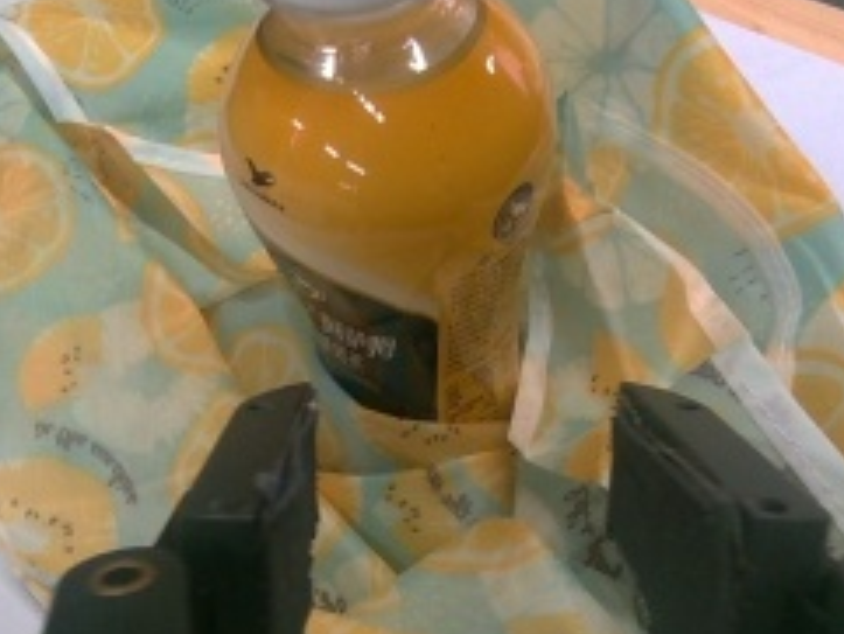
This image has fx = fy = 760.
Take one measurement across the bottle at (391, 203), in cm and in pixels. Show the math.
True size ≈ 5.4 cm
Endpoints: (239, 203), (544, 203)
Size in pixels = 544 - 239 = 305 px
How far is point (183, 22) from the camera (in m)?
0.234
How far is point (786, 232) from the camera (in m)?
0.174
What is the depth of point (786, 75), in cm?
30.3
